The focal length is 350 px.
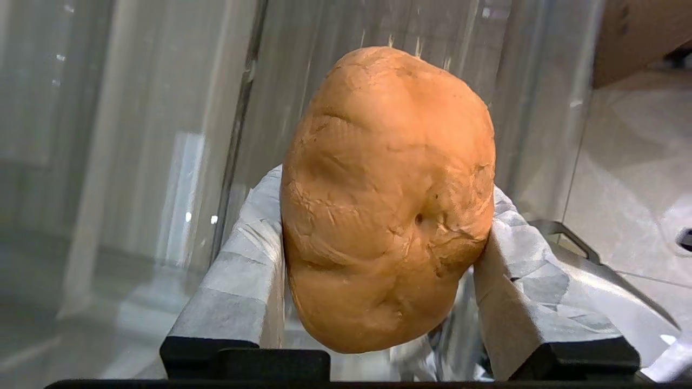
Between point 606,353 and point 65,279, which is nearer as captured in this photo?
point 606,353

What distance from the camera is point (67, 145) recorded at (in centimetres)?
30.7

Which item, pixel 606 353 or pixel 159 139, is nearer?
pixel 606 353

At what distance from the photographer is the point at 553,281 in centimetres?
9.8

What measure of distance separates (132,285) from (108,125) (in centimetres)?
14.7

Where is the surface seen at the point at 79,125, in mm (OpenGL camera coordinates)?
(-238, 66, -310)

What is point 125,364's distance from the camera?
0.282 metres

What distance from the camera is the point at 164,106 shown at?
329mm

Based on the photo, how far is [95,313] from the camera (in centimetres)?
29.6

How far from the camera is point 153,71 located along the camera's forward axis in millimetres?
328

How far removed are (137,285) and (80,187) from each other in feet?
0.329

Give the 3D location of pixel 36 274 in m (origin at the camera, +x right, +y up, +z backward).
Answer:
(-0.262, -0.064, -0.294)

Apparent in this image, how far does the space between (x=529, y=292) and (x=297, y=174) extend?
7.4 cm

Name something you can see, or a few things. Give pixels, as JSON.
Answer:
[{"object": "orange-tan bread roll", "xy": [386, 200]}]

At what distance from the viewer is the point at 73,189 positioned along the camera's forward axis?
30.8 centimetres

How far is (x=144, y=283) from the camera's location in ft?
1.038

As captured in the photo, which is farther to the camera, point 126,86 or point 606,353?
point 126,86

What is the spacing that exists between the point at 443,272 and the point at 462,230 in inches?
0.58
